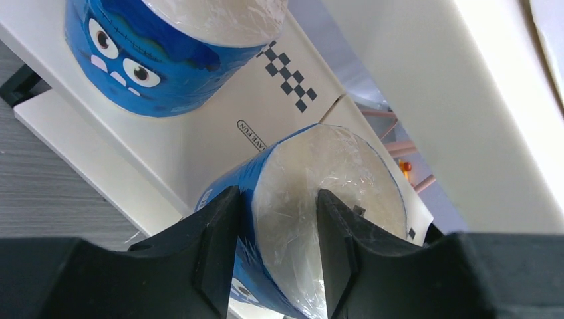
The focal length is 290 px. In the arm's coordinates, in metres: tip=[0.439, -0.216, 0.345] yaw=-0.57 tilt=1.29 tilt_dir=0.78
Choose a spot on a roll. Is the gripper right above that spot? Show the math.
Roll: pixel (324, 159)
Going straight down, the gripper lands at: (275, 195)
Error right in the picture ~ 0.015 m
Error up in the picture ~ 0.017 m
Picture right, in the arm's axes = (cos(yaw), sin(yaw)) = (cos(-0.57), sin(-0.57)) = (0.842, -0.540)
Picture up, in the arm's axes = (-sin(yaw), cos(yaw)) = (0.540, 0.842)
Move = error right * picture right + error up * picture up = 0.015 * (0.842, -0.540) + 0.017 * (0.540, 0.842) = (0.022, 0.006) m
Target = tip + move = (0.439, -0.216) + (0.022, 0.006) = (0.461, -0.210) m
Length of the move = sqrt(0.022**2 + 0.006**2) = 0.023 m
Lined up (within 0.02 m)? 0.023 >= 0.02, so no
